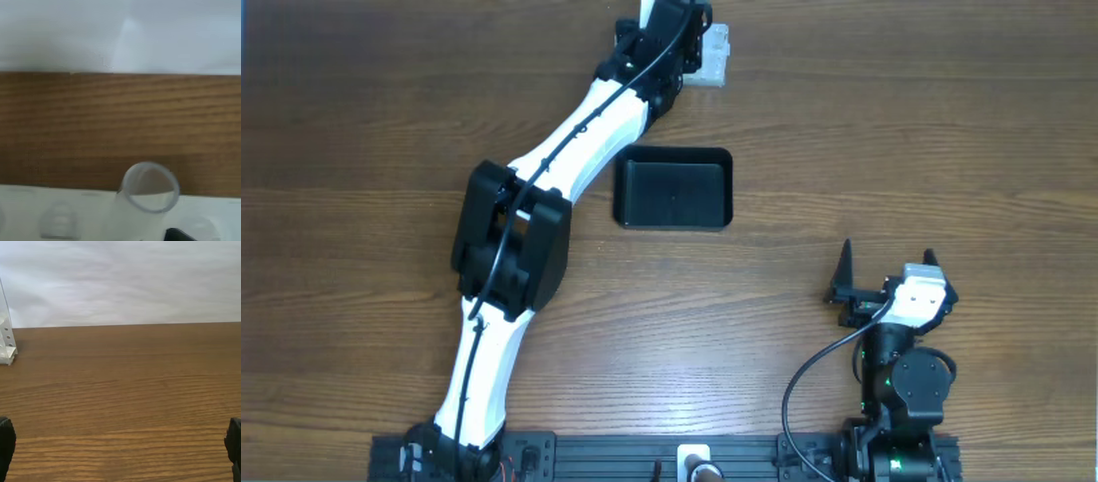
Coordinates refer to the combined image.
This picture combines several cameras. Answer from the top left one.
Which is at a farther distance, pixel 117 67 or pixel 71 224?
pixel 117 67

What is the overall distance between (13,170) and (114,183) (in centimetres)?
7.6

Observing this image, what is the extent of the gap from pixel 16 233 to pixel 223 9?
0.212 metres

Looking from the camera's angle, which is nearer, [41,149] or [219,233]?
[219,233]

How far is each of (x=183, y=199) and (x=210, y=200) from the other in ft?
0.037

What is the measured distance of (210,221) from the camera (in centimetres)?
14.5

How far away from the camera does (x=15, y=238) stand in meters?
0.124

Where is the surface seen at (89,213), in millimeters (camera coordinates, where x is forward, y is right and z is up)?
(136, -13, -39)

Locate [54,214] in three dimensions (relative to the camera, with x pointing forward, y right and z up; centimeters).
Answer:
(13.2, -2.7, -3.9)

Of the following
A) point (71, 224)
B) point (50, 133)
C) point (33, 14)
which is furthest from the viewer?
point (50, 133)

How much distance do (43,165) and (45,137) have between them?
24 mm

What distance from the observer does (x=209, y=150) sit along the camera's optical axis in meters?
0.275

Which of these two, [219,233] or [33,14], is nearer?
[219,233]

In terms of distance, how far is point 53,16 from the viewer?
0.774 ft

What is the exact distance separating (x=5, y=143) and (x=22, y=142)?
0.013m

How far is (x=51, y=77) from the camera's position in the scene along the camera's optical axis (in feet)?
0.927

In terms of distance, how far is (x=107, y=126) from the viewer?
10.53 inches

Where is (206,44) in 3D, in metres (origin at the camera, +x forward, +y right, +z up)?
(0.284, 0.066, 0.061)

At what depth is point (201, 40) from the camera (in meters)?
0.279

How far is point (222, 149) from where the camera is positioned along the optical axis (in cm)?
27.8

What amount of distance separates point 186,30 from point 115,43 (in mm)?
53

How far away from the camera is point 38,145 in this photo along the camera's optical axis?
0.246m

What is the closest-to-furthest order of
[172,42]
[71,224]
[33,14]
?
[71,224] < [33,14] < [172,42]
